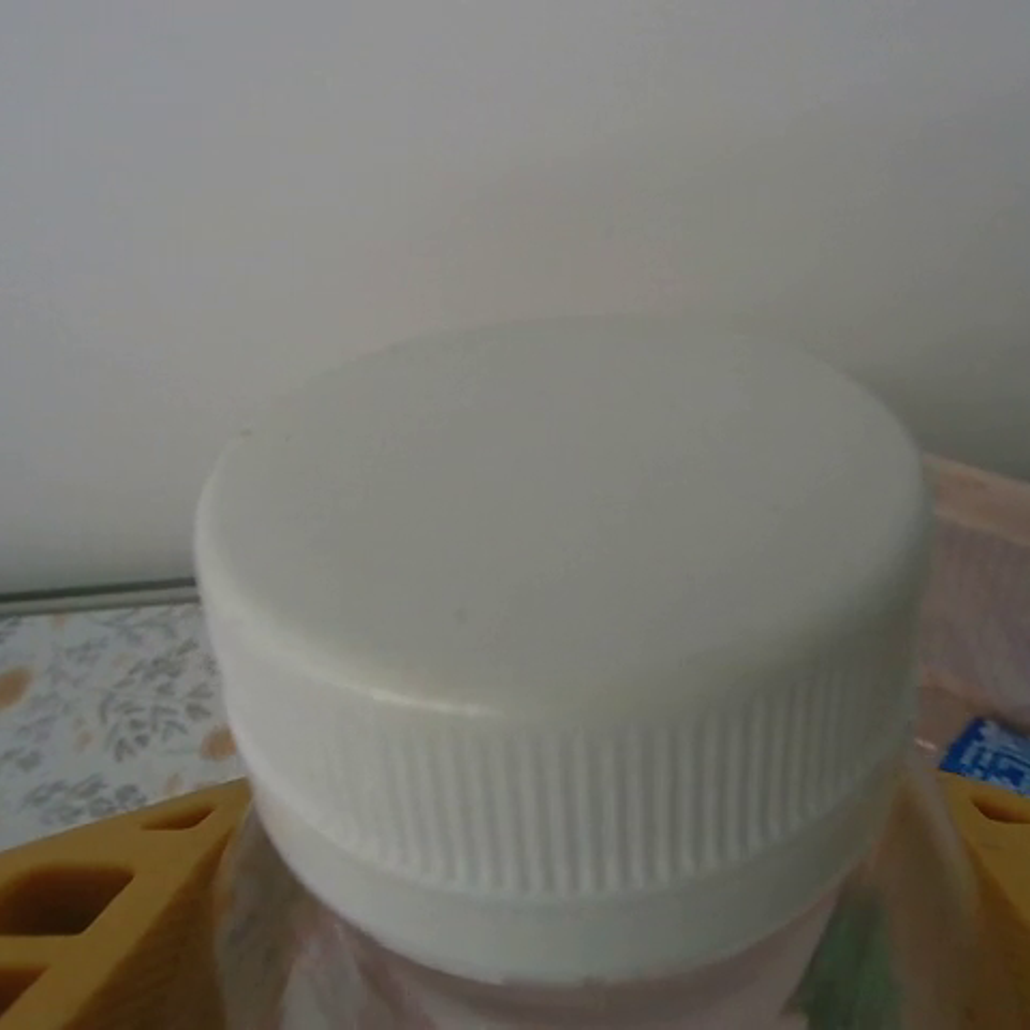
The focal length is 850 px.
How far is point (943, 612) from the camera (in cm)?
30.0
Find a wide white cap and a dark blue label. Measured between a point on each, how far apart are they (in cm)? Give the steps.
Wide white cap: at (563, 591), depth ≈ 5.8 cm
Dark blue label: at (992, 752), depth ≈ 29.9 cm
Gap across the image ≈ 16.7 cm
Depth gap = 29.9 − 5.8 = 24.1 cm
Distance = √(gap across the image² + depth gap²) = √(16.7² + 24.1²) = 29.3 cm
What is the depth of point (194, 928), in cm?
7.3
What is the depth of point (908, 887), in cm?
7.8
